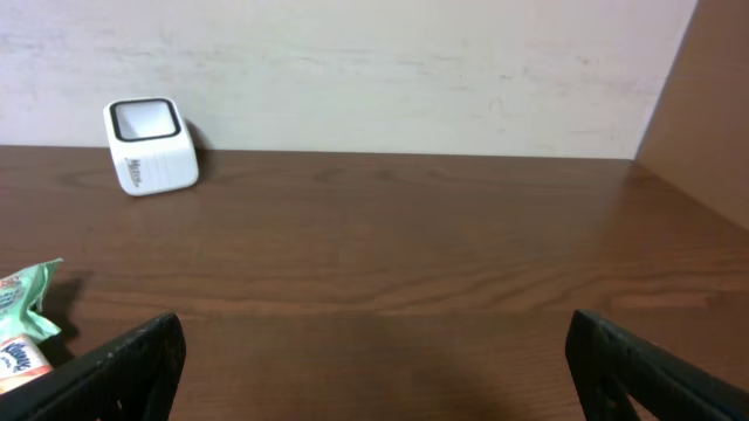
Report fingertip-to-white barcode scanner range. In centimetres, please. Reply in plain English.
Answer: Looks like 44.5cm.
